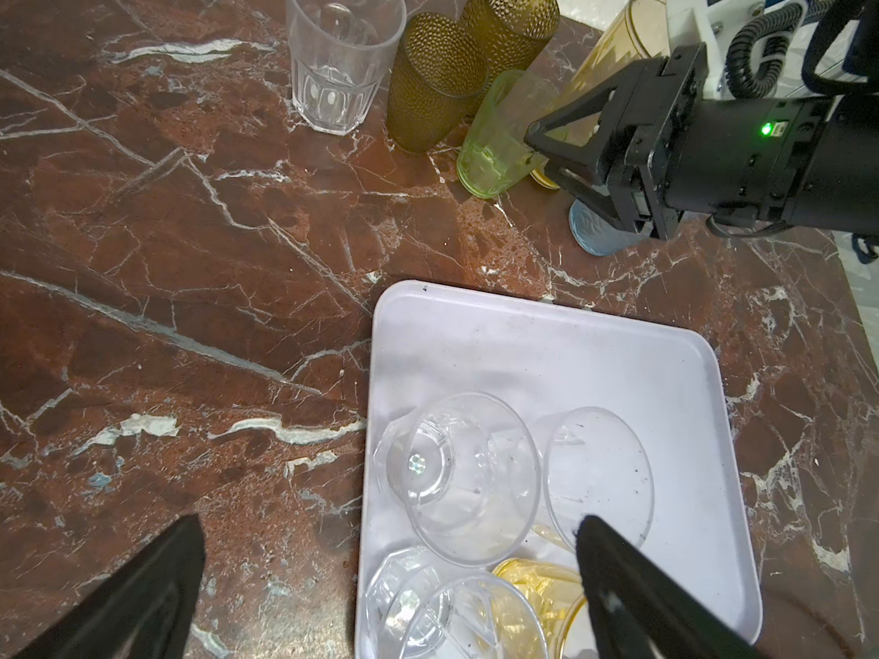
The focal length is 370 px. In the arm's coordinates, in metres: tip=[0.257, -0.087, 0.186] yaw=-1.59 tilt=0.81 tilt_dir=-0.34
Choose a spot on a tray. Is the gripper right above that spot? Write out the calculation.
Tray: pixel (456, 339)
Spot straight below the gripper: (308, 482)
Offset right in the image ≈ 0.117 m
Offset up in the image ≈ 0.103 m
Image right, in the arm's axes = (cos(yaw), sin(yaw)) = (cos(-1.59), sin(-1.59)) = (-0.019, -1.000)
Image up, in the arm's axes = (-sin(yaw), cos(yaw)) = (1.000, -0.019)
Move = offset right * image right + offset up * image up = 0.117 * (-0.019, -1.000) + 0.103 * (1.000, -0.019) = (0.101, -0.119) m
New position = tip + move = (0.257, -0.087) + (0.101, -0.119) = (0.358, -0.206) m
Length of the move = sqrt(0.101^2 + (-0.119)^2) = 0.156 m
Lined up (within 0.02 m)? 0.156 >= 0.02, so no
